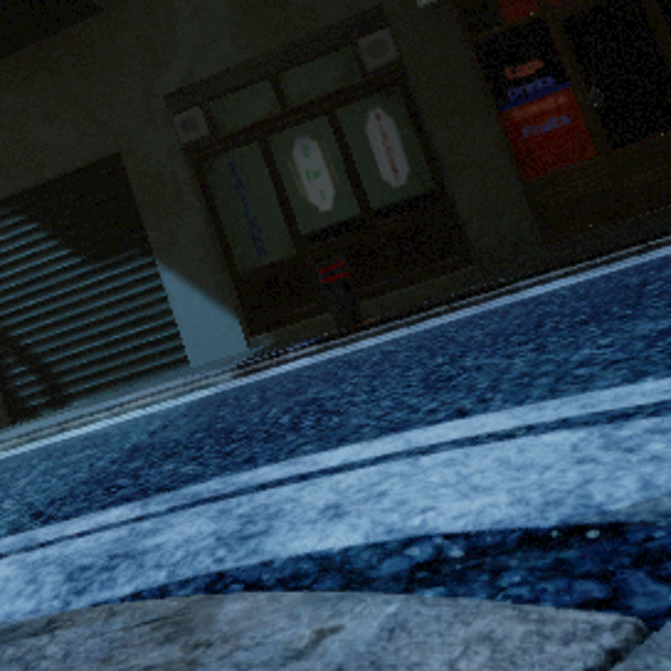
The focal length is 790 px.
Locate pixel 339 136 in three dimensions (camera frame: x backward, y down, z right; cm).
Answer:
(-839, -211, -1)

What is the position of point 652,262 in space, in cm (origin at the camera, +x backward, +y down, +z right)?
(-451, -40, 155)

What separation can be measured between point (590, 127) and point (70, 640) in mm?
7834

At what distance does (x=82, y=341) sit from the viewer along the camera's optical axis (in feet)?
27.8

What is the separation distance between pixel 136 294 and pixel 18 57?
302cm

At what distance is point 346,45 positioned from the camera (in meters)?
8.24

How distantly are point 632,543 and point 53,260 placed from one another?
323 inches

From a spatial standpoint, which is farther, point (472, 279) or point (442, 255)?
point (442, 255)

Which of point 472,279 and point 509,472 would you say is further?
point 472,279

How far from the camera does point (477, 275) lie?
8196 mm

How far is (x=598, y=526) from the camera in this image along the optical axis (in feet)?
3.87

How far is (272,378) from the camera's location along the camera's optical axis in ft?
15.3

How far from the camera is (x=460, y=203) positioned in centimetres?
804

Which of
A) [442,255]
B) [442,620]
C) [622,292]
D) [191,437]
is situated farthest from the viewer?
[442,255]

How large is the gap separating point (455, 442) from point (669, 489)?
0.63 m

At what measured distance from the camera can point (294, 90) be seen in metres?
8.32

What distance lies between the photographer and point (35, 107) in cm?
819

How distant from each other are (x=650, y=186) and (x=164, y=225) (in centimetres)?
466

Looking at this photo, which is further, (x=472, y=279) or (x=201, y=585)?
(x=472, y=279)

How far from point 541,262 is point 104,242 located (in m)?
4.40

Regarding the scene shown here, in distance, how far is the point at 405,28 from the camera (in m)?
7.91

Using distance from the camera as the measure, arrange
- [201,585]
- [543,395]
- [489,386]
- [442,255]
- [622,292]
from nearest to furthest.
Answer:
[201,585], [543,395], [489,386], [622,292], [442,255]

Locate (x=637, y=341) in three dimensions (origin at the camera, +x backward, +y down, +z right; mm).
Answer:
(-2369, 1, 771)
